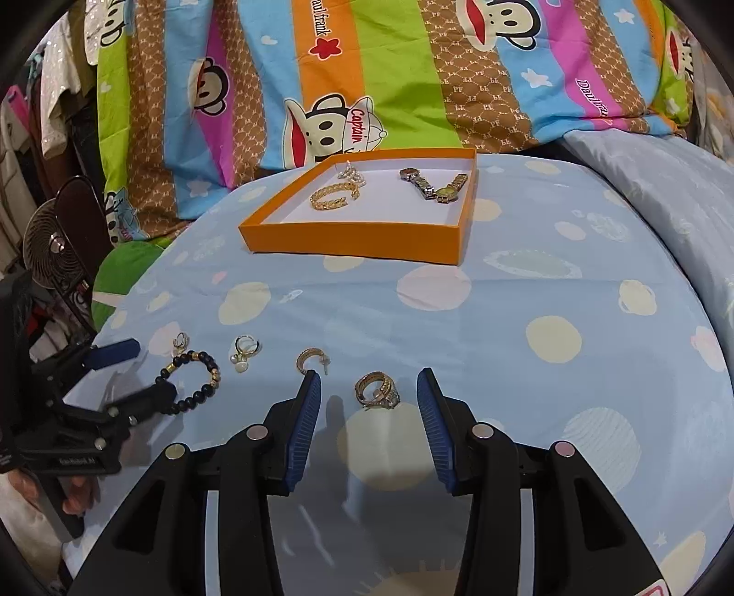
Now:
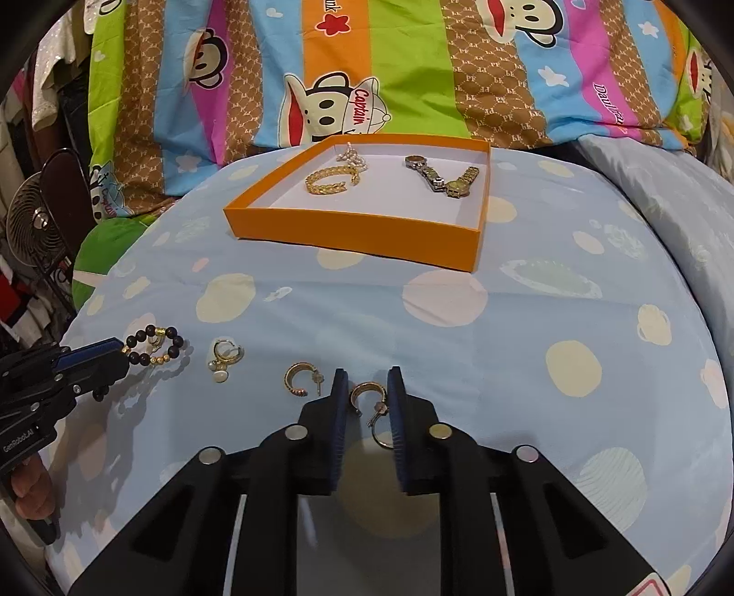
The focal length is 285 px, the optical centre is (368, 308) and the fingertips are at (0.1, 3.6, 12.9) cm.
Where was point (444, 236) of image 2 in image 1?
[431, 235]
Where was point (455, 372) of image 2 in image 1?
[442, 348]
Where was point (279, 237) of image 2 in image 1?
[289, 249]
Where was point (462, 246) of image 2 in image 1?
[447, 243]
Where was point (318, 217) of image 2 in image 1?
[323, 228]
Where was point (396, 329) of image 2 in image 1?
[391, 317]
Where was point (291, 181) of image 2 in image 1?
[297, 199]
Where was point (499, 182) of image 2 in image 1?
[486, 185]
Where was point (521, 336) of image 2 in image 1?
[502, 314]
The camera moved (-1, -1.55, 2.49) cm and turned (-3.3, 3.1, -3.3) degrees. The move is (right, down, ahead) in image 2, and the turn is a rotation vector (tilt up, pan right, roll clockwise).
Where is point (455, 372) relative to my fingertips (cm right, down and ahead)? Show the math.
Same point in image 1: (442, 348)
Lens distortion: small
Without the rotation = (442, 348) rotated by (3.3, -3.1, 3.3) degrees = (423, 335)
Shift in y = 335 - 372 = -37 px
Pixels from centre = 335 - 308 = 27 px
Depth = (focal length × move down - pixels from centre × move ahead) / shift = (285 × (-1.55) - 27 × 2.49) / (-37) = (-441.75 - 67.23) / (-37) = -508.98 / (-37) = 13.8 cm
Right of the camera ≈ 4.4 cm
Down from the camera ≈ 3.3 cm
From the fingertips = (right, down, depth) - fingertips = (4.4, 3.3, 13.8) - (0.1, 3.6, 12.9) = (4.3, -0.3, 0.9) cm
Between the fingers? maybe
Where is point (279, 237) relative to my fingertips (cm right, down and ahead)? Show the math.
Same point in image 1: (289, 249)
Lens distortion: too large to triangulate
Depth by eye ≈ 21.4 cm
Right of the camera ≈ -7.1 cm
Down from the camera ≈ -5.7 cm
From the fingertips = (right, down, depth) - fingertips = (-7.1, -5.7, 21.4) - (0.1, 3.6, 12.9) = (-7.2, -9.3, 8.5) cm
Between the fingers? no
